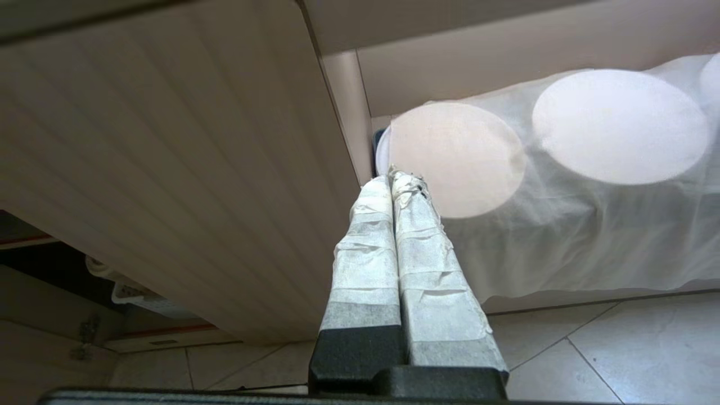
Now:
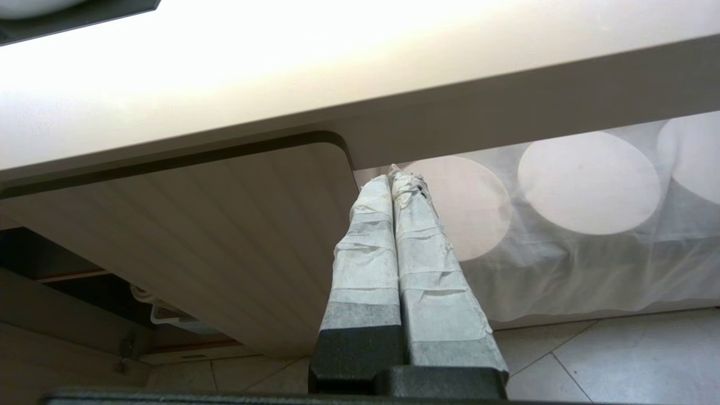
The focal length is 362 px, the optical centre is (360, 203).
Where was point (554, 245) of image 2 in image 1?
[578, 200]
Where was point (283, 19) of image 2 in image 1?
out of view
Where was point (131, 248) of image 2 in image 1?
[35, 179]
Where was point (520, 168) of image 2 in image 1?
[535, 113]
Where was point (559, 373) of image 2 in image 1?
[576, 361]
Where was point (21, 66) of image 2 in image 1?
out of view
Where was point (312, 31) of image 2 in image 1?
out of view
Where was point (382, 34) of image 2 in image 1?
out of view
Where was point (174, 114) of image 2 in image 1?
out of view
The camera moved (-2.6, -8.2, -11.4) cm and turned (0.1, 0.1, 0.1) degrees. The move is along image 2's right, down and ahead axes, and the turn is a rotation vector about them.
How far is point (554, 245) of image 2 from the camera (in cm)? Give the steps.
Same point in image 1: (578, 200)
Lens distortion: small
Corrected for the turn = (578, 200) rotated by (-0.1, -0.1, -0.1) degrees = (577, 200)
Disparity in y = 200 - 245 = -45 px
Pixels from centre = 200 - 203 = -3 px
Depth = (focal length * move down - pixels from centre * move ahead) / disparity = (362 * (-8.2) - (-3) * (-11.4)) / (-45) = (-2968.4 - 34.2) / (-45) = -3002.6 / (-45) = 66.7 cm
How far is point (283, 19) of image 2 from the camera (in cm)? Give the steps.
Same point in image 1: out of view, so can't triangulate
Depth ≈ 40.5 cm
